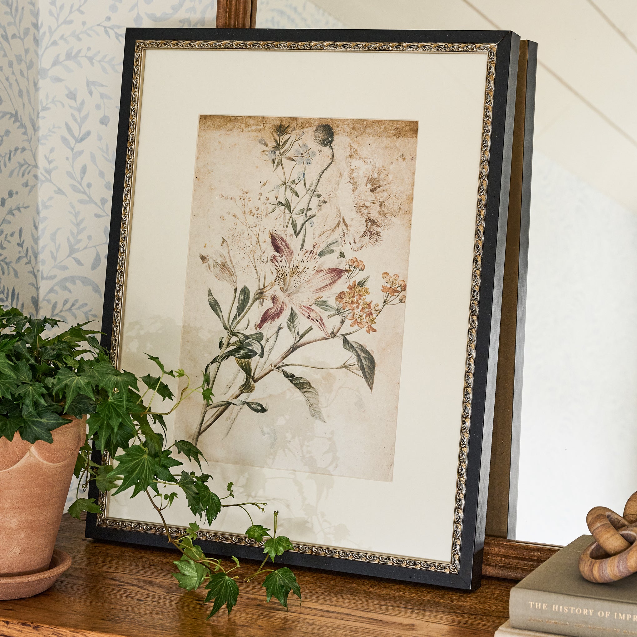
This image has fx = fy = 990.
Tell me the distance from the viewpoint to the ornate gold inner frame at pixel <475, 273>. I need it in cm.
Around 106.9 cm.

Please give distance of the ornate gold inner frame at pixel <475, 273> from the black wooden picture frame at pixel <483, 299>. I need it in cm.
My estimate is 3.0 cm.

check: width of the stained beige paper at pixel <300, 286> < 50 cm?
Yes

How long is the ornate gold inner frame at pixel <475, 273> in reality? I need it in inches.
I make the ornate gold inner frame at pixel <475, 273> about 22.6 in.

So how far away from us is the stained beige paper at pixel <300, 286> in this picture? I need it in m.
The stained beige paper at pixel <300, 286> sits about 1.112 m away.

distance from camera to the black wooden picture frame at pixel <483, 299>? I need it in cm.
It's roughly 106.5 cm from the lens.

